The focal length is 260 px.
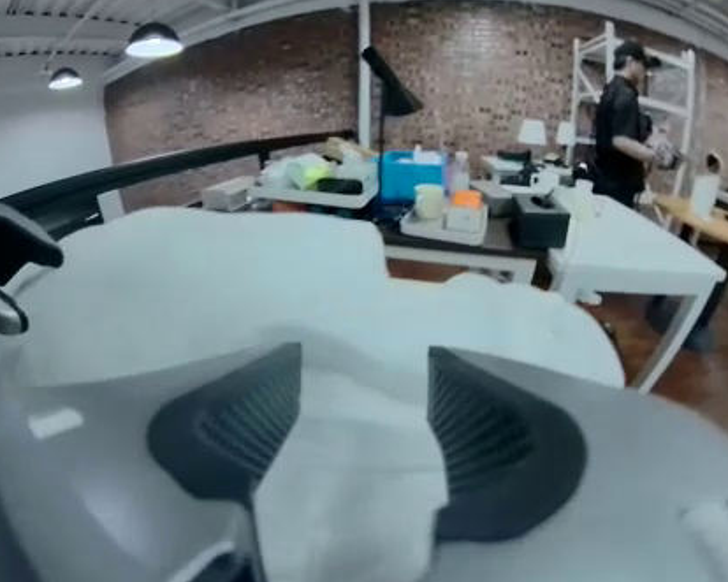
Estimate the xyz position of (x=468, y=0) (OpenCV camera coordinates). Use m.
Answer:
(1.037, -2.615, 1.421)

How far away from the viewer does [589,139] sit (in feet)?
5.469

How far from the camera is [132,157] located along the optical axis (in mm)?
3603

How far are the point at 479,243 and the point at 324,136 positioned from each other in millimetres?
1868

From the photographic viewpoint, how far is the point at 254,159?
9.726 feet

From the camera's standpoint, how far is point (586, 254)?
558 millimetres

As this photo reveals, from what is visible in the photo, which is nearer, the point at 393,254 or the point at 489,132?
the point at 393,254

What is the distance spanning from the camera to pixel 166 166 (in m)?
0.758

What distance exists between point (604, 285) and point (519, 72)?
2.483 metres

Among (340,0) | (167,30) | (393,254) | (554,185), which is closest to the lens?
(393,254)

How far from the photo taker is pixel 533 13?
132.5cm

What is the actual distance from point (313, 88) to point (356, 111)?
1.881 ft

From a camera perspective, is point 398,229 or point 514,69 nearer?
point 398,229

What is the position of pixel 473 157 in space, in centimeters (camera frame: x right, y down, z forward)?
(112.6, -129.0, 230.0)

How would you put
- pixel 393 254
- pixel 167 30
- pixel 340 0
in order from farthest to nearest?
pixel 340 0 → pixel 167 30 → pixel 393 254

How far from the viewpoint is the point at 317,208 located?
2.398 ft

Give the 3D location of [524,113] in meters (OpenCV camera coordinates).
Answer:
(1.591, -1.611, 1.924)

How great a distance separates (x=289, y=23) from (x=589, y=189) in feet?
10.746

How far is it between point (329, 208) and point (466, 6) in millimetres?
2692

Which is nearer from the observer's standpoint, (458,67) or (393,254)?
(393,254)

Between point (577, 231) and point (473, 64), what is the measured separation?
2261mm

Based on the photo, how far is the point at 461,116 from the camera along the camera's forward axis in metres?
2.108

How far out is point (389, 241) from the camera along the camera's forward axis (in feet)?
2.261
